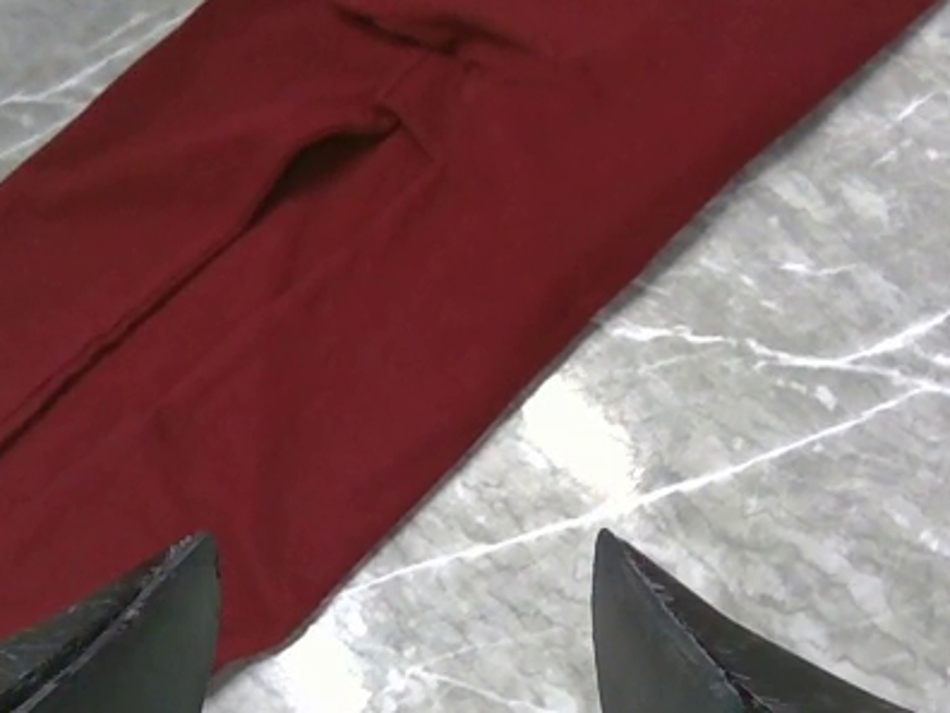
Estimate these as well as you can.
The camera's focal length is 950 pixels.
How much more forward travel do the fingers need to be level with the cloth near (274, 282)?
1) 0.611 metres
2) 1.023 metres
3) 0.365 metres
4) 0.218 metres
4
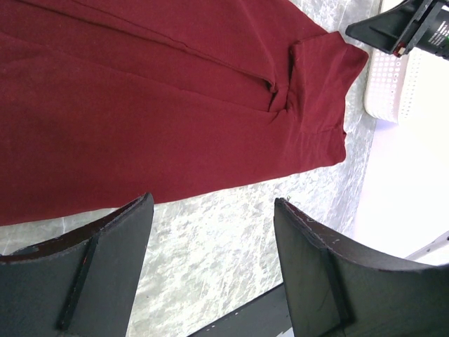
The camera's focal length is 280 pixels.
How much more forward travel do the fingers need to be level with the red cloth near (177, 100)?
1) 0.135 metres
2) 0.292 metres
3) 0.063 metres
1
